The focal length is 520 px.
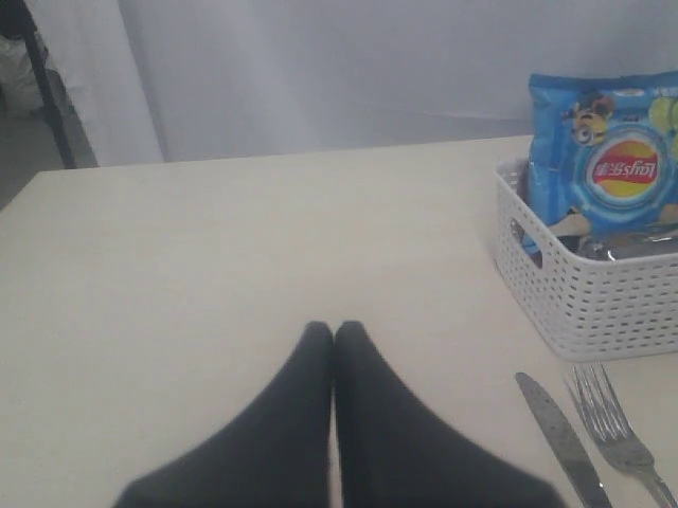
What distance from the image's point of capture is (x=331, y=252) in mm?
491

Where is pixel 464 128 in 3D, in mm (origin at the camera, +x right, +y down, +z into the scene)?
(198, -159, 814)

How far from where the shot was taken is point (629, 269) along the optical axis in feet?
1.033

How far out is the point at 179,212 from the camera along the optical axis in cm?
58.0

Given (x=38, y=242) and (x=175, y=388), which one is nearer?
(x=175, y=388)

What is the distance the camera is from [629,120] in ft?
1.148

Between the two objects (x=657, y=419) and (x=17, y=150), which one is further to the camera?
(x=17, y=150)

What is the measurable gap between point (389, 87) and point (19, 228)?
0.517m

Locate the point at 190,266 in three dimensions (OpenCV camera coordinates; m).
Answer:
(-0.137, 0.033, 0.488)

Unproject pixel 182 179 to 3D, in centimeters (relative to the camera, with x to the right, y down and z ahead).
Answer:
(-19.2, -6.4, 64.9)

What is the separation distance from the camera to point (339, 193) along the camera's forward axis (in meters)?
0.594

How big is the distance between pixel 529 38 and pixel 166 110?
1.764 feet

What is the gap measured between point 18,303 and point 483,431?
0.397 meters

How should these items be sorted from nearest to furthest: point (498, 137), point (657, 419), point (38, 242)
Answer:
point (657, 419)
point (38, 242)
point (498, 137)

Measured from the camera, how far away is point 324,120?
802 millimetres

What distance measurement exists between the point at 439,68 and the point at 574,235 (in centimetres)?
46.4

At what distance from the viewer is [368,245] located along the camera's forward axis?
49.7 cm

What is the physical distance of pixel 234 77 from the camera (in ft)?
2.509

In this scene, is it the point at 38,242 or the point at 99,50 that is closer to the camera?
the point at 38,242

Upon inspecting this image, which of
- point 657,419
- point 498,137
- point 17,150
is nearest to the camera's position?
point 657,419

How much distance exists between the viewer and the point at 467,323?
398 mm

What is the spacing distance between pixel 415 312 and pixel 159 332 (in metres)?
0.203

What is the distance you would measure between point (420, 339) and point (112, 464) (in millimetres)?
218
